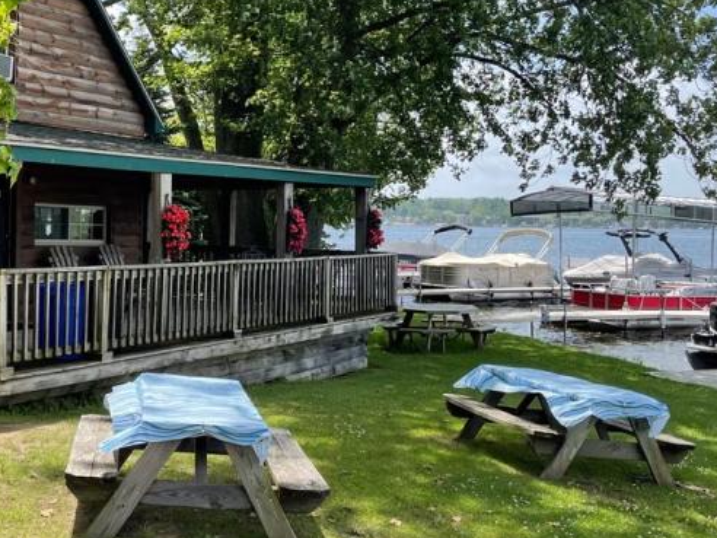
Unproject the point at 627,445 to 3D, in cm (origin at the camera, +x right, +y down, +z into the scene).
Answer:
(255, 166, 990)

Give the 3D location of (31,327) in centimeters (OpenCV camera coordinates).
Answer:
(-379, 68, 1106)

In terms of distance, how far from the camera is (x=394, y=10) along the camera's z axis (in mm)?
21578

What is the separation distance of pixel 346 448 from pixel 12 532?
13.8 feet

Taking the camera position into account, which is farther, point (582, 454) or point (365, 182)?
point (365, 182)

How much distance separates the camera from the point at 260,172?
602 inches

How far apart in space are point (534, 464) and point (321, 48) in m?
11.0

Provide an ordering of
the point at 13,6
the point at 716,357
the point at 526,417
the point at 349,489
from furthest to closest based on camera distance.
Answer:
the point at 716,357 > the point at 526,417 > the point at 349,489 > the point at 13,6

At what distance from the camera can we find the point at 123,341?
12.1 metres

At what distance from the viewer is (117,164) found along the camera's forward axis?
39.7ft

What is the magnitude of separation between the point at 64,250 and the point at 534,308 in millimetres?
25375

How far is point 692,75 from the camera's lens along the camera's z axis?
2074cm

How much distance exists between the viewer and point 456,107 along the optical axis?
21.8 metres

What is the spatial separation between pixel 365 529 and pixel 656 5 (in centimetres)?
1570

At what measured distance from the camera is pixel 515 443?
1115cm

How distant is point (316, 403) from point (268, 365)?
2.67 meters

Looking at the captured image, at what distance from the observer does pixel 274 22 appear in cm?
1868

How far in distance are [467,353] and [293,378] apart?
634cm

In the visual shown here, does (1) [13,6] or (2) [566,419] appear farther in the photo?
(2) [566,419]

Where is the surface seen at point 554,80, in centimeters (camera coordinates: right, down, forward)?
(424, -411, 2145)

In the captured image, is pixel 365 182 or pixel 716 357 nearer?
pixel 365 182

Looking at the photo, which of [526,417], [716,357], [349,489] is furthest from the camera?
[716,357]

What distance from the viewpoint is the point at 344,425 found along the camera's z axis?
37.3 ft
